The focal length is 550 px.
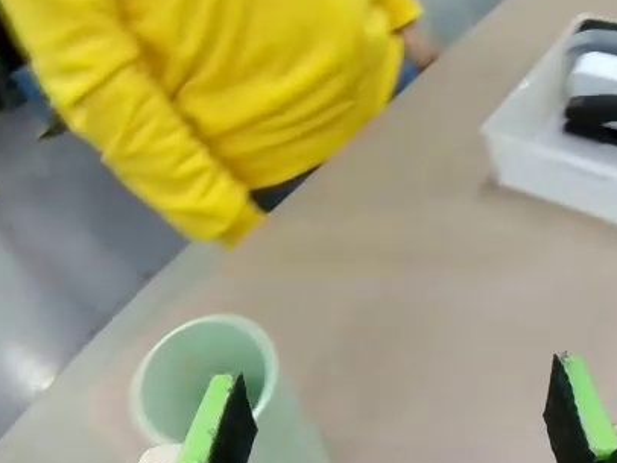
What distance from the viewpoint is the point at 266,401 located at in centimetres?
27.6

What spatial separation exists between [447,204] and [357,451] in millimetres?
271

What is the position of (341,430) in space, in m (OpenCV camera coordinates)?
(0.024, 0.159, 0.417)

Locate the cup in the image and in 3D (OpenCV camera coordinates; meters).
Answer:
(283, 448), at (-0.017, 0.130, 0.313)

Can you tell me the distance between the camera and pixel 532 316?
0.43 metres

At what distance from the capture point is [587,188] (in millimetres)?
462

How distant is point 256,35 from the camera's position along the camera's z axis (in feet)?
1.90

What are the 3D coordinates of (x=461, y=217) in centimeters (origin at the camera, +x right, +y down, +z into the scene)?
(15.2, -1.4, 53.1)

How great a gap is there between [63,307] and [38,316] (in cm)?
13.2

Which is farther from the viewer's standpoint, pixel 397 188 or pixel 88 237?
pixel 88 237

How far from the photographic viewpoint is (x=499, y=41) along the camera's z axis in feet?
2.40

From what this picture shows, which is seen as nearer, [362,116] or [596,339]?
[596,339]

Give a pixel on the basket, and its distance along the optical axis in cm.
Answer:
(584,166), 44.0 cm

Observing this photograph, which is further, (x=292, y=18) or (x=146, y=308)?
(x=146, y=308)

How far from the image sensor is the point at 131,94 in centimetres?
52.3

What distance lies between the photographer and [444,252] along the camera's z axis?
50.9 centimetres

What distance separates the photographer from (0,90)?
3589mm

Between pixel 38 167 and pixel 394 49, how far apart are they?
2.74 metres

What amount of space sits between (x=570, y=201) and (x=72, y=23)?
0.52 metres
